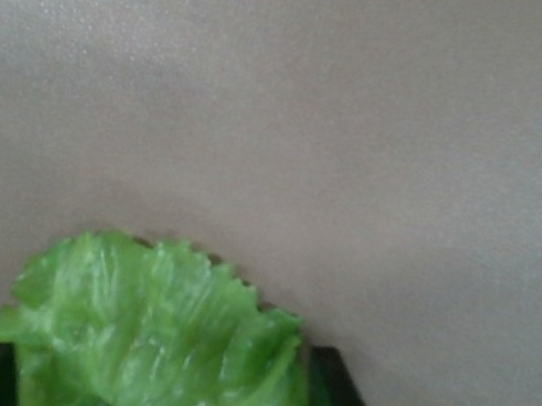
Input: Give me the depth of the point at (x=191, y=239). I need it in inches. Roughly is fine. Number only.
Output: 6
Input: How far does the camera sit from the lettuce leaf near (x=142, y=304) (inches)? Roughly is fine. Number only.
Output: 6
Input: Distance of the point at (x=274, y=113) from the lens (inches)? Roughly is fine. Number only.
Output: 6
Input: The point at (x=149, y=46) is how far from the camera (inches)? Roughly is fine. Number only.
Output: 6
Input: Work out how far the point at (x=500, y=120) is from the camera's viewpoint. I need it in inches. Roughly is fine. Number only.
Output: 6
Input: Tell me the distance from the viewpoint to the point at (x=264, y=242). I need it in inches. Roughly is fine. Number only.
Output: 6
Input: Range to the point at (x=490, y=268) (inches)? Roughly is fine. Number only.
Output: 6
